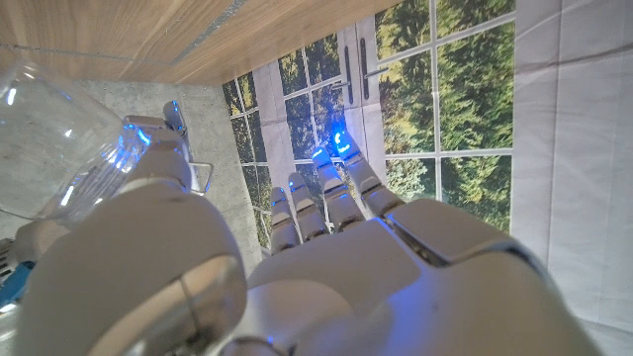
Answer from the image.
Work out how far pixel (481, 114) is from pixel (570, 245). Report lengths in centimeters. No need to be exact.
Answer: Roughly 24 cm.
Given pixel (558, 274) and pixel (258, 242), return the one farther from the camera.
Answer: Pixel (258, 242).
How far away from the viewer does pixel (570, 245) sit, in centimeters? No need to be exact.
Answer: Roughly 36 cm.
